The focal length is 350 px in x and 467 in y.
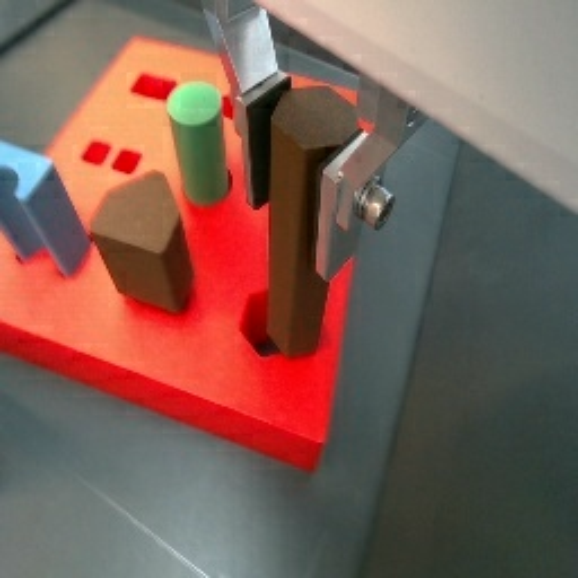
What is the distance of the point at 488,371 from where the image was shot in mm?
202

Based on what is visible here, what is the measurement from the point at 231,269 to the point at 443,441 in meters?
0.145

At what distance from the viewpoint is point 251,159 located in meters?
0.147

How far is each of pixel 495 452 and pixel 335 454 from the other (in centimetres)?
8.9

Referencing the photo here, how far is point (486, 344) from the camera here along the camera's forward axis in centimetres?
21.2

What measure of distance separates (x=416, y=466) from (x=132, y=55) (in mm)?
337

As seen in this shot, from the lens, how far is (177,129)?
206 mm

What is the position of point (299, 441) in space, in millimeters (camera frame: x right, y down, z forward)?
(9, 60, 184)

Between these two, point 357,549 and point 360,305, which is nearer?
point 357,549

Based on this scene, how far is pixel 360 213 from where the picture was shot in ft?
0.385

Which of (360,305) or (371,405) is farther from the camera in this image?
(360,305)

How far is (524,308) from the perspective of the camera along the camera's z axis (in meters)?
0.207

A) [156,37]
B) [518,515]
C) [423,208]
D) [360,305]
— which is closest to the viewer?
[518,515]

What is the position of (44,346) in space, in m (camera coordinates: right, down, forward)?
(-0.141, 0.026, 0.207)

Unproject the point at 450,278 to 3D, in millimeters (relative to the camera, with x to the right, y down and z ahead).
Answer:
(126, -6, 264)

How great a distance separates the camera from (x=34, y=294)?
20.7cm

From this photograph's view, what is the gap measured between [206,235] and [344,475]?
0.471 feet

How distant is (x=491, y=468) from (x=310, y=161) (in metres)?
0.146

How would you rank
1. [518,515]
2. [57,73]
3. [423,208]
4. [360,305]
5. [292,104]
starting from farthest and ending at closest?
1. [57,73]
2. [423,208]
3. [360,305]
4. [518,515]
5. [292,104]

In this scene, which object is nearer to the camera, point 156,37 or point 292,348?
point 292,348

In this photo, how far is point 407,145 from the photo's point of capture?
0.352 metres

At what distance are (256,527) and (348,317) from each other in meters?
0.126

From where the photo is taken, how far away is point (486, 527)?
161 mm
